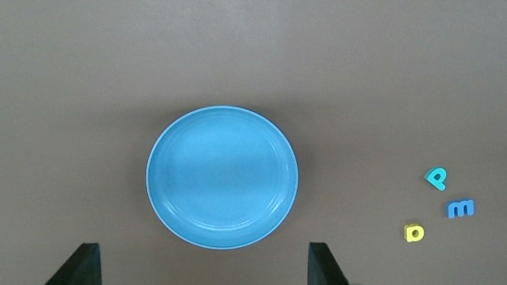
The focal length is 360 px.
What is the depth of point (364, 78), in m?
0.47
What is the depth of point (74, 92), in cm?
46.4
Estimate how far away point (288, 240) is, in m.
0.51
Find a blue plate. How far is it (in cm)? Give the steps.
Pixel: (223, 172)
Opposite edges: (146, 177), (297, 177)
Size in pixels = 297 − 146 = 151 px
True size ≈ 19.7 cm
Distance from the camera = focal length × true size ÷ size in pixels = 360 × 19.7 ÷ 151 = 47.0 cm
